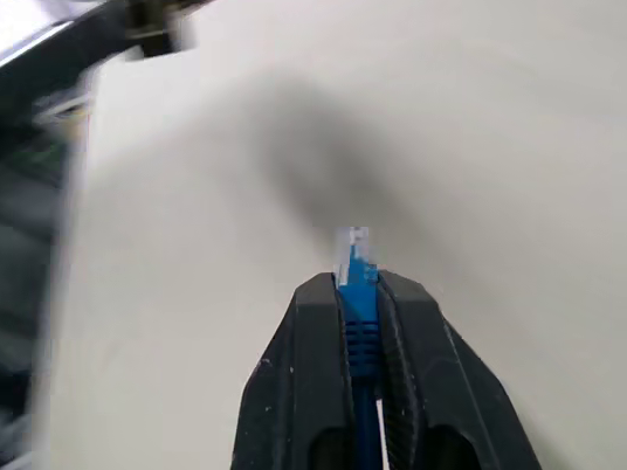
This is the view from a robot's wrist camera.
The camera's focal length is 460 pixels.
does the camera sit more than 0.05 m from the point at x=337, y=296 Yes.
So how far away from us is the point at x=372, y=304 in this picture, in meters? 0.086 m.
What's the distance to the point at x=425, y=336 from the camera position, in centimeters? 7.1 cm.
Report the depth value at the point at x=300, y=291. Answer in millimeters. 88 mm.
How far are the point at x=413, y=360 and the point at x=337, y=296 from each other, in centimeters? 2.2 cm.
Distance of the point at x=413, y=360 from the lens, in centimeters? 6.6 cm.
